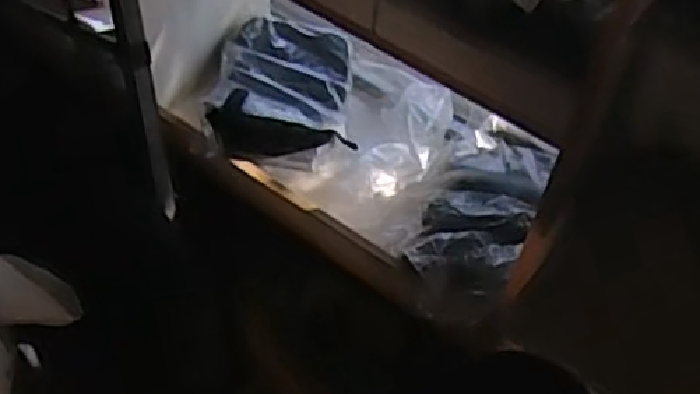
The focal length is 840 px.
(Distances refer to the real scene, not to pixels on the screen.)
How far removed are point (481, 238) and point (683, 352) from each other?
1.032 ft

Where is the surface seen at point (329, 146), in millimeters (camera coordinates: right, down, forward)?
(-32, -76, 1260)

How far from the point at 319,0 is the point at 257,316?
61.8 centimetres

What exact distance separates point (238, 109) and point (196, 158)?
0.094m

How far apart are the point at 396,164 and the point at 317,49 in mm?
266

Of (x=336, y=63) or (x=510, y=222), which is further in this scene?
(x=336, y=63)

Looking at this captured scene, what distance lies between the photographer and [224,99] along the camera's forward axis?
1.247 m

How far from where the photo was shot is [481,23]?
0.820 m

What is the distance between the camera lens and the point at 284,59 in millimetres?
1346

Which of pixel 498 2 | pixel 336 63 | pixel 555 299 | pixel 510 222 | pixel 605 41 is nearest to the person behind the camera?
pixel 605 41

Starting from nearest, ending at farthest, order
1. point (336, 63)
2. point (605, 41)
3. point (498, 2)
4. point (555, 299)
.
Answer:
point (605, 41) < point (498, 2) < point (555, 299) < point (336, 63)

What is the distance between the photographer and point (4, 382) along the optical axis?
111.9 centimetres

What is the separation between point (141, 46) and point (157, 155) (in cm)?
16.0

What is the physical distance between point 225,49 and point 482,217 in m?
0.523

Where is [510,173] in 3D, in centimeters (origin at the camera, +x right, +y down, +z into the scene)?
(22.0, -3.1, 115.6)

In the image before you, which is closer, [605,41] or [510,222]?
[605,41]

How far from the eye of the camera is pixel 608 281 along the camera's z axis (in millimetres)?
874

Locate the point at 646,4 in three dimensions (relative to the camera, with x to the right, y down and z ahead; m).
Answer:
(0.234, -0.151, 0.675)

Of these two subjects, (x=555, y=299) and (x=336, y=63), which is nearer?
(x=555, y=299)

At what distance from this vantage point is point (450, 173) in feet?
3.864

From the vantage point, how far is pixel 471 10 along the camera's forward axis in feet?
2.701

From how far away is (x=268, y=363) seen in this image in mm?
1389

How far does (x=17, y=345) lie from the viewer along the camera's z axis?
4.351ft
